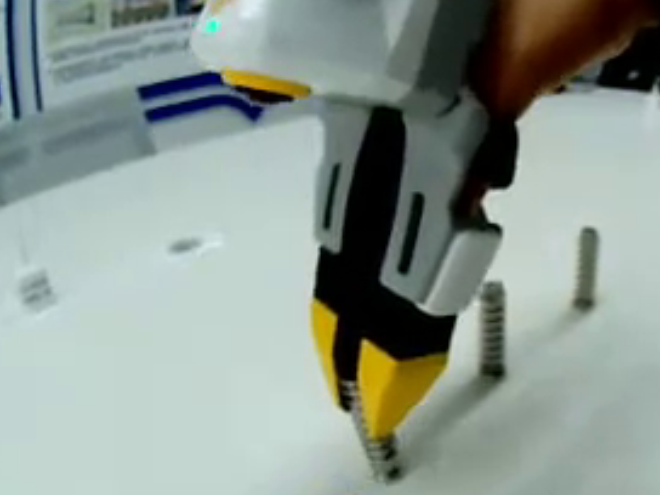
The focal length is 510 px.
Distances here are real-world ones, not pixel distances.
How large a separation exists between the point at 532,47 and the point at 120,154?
110.0 centimetres

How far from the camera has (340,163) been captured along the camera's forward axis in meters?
0.191

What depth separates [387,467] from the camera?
21.7cm

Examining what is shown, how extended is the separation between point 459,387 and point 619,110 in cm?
114.7

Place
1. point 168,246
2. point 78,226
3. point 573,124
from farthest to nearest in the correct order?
point 573,124
point 78,226
point 168,246

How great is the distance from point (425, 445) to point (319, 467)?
0.054m

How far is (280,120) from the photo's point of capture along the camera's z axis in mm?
2422

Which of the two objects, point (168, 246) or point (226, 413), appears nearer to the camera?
point (226, 413)

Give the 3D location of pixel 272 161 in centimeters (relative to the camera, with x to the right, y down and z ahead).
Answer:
(-9.7, -13.7, 83.3)

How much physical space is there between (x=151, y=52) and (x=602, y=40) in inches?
85.12

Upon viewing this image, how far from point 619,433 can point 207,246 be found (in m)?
0.420

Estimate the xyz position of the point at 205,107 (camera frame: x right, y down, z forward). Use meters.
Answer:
(-0.586, -0.598, 2.199)

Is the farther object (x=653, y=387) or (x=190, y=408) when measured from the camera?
(x=190, y=408)

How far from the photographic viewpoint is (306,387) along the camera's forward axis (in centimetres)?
29.5

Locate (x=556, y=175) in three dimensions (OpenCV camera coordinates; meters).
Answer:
(0.290, -0.096, 0.616)

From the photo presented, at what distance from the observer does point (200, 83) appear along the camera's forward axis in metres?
2.146

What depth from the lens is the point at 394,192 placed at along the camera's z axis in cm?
18.6

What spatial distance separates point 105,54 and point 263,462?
2.060 meters

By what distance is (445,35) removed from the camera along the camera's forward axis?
0.124 m

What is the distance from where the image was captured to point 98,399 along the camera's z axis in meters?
0.309

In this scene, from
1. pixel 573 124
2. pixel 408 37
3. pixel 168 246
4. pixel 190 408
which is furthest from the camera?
pixel 573 124

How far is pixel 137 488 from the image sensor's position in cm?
23.5
